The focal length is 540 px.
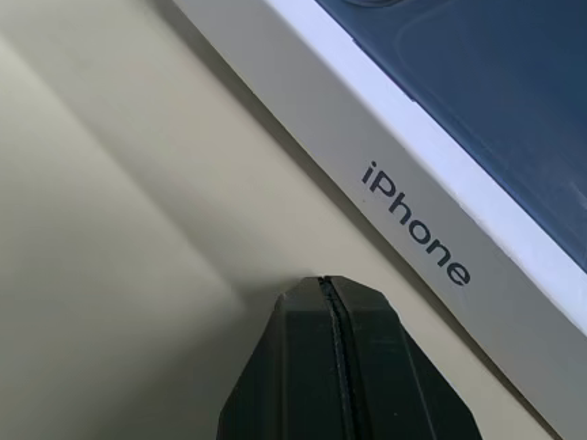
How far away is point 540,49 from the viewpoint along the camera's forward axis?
10.7cm

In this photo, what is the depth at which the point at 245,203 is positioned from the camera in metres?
0.109

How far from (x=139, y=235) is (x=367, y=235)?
0.150ft

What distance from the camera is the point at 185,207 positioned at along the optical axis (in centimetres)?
10.5

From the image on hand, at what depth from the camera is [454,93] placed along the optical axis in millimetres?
96

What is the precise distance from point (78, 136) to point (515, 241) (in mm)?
84

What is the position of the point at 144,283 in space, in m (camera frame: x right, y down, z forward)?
(-0.027, 0.012, 0.097)

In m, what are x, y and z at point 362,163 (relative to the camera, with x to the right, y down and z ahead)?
(0.012, -0.010, 0.097)

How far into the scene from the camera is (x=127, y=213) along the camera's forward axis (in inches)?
4.01

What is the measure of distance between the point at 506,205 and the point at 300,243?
3.9cm

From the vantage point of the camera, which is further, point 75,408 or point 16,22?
point 16,22

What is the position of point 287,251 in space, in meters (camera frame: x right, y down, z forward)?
(-0.001, 0.006, 0.106)

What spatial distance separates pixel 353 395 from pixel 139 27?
9.7 cm

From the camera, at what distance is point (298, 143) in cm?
11.7

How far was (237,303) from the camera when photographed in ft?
0.324

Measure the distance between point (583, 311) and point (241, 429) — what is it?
5.5 centimetres

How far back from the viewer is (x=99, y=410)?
0.275 ft

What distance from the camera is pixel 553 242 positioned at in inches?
3.35
